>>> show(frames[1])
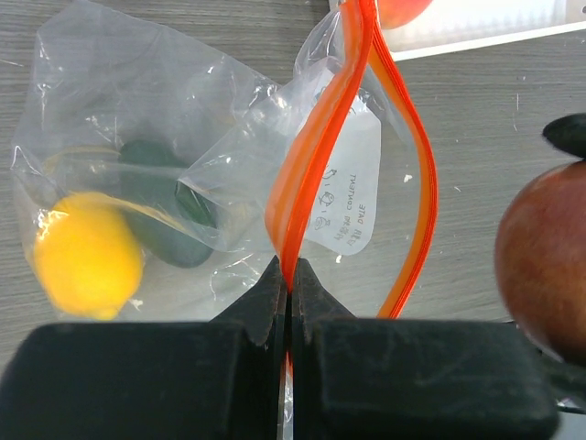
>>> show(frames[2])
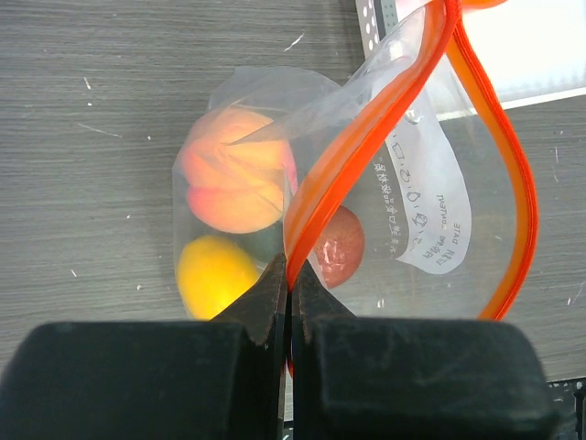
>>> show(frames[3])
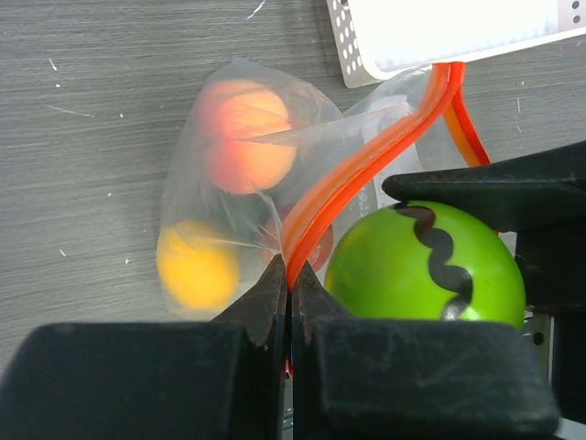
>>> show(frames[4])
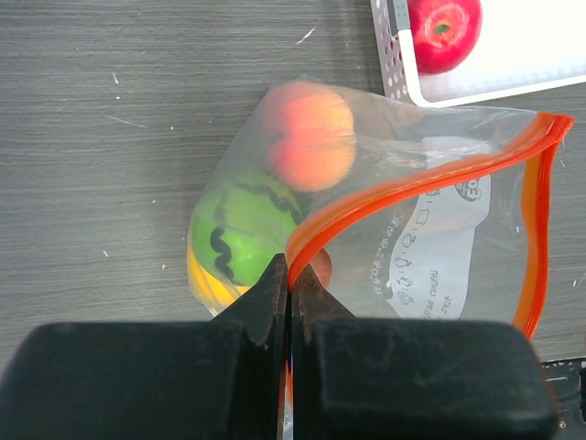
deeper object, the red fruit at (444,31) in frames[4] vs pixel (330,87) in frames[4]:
pixel (330,87) in frames[4]
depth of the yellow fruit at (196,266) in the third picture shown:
29.9 cm
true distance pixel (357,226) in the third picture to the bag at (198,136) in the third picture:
22.8 cm
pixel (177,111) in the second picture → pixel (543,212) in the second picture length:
40.2 cm
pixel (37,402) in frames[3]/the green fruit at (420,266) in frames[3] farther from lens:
the green fruit at (420,266) in frames[3]
